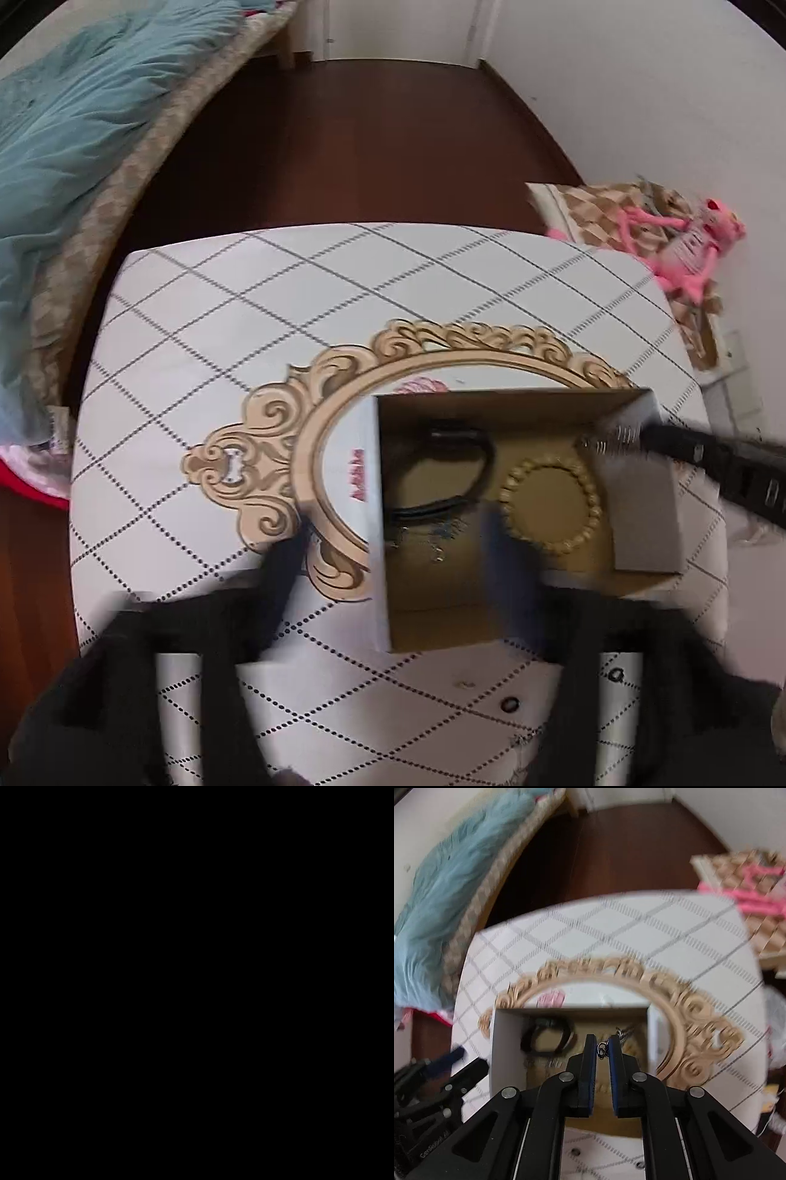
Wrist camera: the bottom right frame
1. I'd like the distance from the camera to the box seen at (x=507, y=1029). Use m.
0.215
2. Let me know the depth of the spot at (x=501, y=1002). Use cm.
29.5
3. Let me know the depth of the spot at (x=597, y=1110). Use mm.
190
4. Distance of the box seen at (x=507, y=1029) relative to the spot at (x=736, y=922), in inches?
14.0
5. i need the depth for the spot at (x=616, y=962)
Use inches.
9.7
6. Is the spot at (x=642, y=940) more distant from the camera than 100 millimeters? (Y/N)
Y
